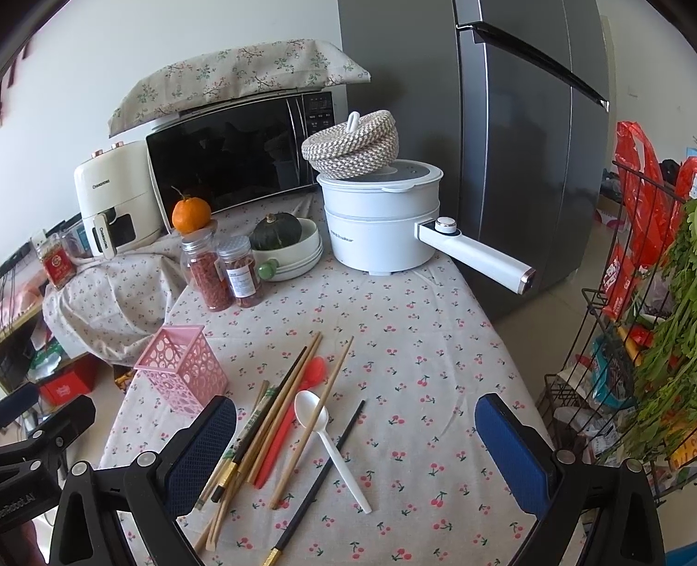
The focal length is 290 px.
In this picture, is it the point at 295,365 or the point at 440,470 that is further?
the point at 295,365

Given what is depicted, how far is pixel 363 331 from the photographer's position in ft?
1.388

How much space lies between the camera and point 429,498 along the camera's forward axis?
207 mm

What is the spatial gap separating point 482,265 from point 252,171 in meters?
0.540

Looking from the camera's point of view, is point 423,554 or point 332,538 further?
point 332,538

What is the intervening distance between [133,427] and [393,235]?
20.48 inches

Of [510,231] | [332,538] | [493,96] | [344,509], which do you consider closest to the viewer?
[332,538]

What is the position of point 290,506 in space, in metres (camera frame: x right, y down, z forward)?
(-0.060, 0.217, 0.214)

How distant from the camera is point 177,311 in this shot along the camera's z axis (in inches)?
20.15

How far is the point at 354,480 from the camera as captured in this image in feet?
0.763

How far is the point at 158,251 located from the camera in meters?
0.611

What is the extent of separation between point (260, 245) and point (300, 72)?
41.2 cm

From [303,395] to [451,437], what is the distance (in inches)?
7.04

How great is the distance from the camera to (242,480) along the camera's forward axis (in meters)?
0.237

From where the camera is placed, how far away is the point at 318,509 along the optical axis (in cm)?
21.1

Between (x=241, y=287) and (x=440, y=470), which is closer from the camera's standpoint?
(x=440, y=470)

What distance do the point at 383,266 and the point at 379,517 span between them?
1.336ft

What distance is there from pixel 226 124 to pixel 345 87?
356 millimetres

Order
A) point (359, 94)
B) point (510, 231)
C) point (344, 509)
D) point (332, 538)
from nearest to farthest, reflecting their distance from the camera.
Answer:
point (332, 538) < point (344, 509) < point (510, 231) < point (359, 94)

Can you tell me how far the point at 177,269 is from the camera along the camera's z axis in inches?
25.28

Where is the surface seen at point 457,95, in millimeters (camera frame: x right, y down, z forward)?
(220, -402, 475)

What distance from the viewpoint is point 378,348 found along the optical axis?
0.392 metres

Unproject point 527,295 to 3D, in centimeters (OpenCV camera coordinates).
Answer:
(61.3, 2.9, 84.7)
